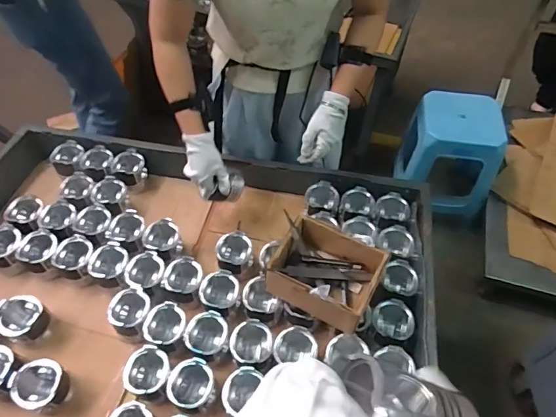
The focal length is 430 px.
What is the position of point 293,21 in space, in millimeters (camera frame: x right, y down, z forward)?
(30, -359, 818)

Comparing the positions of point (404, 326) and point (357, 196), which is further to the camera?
point (357, 196)

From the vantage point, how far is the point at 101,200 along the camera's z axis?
3.388 ft

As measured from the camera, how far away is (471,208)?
159.0cm

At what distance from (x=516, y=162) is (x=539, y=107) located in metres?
0.551

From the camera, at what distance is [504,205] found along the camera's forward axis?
5.289 feet

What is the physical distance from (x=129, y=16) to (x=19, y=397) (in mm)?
1448

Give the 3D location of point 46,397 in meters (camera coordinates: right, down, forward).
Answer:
(-0.411, 0.335, 0.759)

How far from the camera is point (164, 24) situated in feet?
2.624

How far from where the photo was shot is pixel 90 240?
3.072 ft

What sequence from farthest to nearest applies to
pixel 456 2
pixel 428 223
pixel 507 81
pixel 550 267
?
1. pixel 456 2
2. pixel 507 81
3. pixel 550 267
4. pixel 428 223

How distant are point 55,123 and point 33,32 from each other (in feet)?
3.595

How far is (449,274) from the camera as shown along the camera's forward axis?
176.6 cm

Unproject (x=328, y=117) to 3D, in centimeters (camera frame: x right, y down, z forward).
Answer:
(10.2, -18.7, 87.2)

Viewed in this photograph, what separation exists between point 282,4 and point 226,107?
30.1 centimetres

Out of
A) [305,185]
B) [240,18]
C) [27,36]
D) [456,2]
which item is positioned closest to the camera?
[240,18]

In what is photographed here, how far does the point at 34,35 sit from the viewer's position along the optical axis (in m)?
1.198

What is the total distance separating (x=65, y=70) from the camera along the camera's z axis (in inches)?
51.39

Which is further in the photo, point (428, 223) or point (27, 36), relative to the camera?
point (27, 36)

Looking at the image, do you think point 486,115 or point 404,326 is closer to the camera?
point 404,326

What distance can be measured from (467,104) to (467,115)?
40 mm

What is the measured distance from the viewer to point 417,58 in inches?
87.28

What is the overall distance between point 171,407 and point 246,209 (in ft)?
1.602
